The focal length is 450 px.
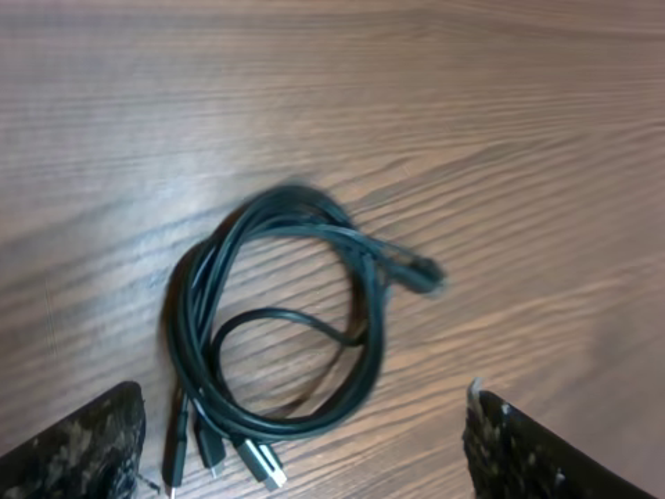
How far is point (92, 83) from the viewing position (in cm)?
21.3

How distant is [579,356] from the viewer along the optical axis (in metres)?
0.373

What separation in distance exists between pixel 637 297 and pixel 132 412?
454mm

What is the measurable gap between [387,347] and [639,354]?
10.77 inches

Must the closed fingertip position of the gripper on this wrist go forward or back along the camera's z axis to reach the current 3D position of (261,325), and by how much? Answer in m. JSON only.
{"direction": "forward", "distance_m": 0.152}

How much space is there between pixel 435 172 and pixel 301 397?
172 mm

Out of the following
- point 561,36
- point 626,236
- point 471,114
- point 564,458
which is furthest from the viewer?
point 626,236

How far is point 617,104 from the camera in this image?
1.363 ft

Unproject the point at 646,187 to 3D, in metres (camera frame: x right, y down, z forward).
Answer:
(0.292, -0.057, 0.430)

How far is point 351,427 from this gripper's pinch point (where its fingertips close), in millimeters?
191

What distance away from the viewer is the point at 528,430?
0.075 meters

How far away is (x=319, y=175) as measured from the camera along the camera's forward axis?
26.9cm

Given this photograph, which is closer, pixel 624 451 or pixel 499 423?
pixel 499 423

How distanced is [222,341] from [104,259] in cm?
7.1

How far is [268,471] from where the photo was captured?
23.9 cm

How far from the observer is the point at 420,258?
29.7 centimetres

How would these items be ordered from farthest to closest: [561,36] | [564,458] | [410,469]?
[561,36], [410,469], [564,458]

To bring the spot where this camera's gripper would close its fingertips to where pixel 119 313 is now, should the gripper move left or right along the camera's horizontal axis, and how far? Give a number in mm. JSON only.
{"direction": "left", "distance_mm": 98}

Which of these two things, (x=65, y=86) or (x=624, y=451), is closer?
(x=65, y=86)

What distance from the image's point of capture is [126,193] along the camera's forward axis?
21.8cm

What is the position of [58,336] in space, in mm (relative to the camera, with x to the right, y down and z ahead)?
(-126, 40, 201)

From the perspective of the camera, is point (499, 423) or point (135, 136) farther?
point (135, 136)

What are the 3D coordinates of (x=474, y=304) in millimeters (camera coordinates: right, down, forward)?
(100, 39, 322)

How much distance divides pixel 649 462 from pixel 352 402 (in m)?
0.336

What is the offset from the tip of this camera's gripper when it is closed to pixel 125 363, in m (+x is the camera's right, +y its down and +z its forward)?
(-0.095, 0.022, 0.118)

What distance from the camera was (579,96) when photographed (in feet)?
1.280

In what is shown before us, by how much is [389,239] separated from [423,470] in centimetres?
15.2
